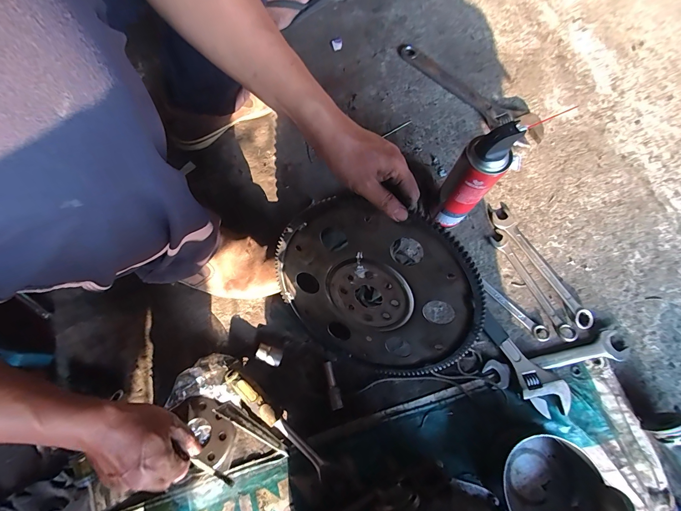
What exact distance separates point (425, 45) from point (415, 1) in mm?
132

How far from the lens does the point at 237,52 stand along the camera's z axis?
29.6 cm

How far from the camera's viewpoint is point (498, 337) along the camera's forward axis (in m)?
0.536

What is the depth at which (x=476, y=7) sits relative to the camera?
76.4cm

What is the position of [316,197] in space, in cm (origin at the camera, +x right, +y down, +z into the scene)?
(-4.9, -11.5, 62.5)

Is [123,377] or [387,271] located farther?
[123,377]

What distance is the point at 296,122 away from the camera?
1.053 ft

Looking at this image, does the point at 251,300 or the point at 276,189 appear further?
the point at 276,189

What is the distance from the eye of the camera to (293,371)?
53.2cm

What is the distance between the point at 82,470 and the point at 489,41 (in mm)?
1120

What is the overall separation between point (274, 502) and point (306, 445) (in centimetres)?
8.8

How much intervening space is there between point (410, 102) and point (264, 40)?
18.93 inches

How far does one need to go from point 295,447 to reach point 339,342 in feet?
0.552

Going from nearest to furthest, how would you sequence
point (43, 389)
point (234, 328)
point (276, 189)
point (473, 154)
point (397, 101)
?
point (43, 389) → point (473, 154) → point (234, 328) → point (276, 189) → point (397, 101)

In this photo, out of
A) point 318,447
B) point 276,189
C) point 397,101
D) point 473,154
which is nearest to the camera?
point 473,154

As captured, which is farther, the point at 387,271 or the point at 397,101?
the point at 397,101

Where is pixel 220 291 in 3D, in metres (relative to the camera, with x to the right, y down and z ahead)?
(-0.198, 0.059, 0.514)

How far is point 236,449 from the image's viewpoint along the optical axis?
474mm

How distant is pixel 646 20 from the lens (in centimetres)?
76.2

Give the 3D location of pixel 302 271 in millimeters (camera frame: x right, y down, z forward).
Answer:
(-58, 25, 474)

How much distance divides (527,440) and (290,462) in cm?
36.9

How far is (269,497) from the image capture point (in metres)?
0.457

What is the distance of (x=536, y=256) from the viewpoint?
1.910ft
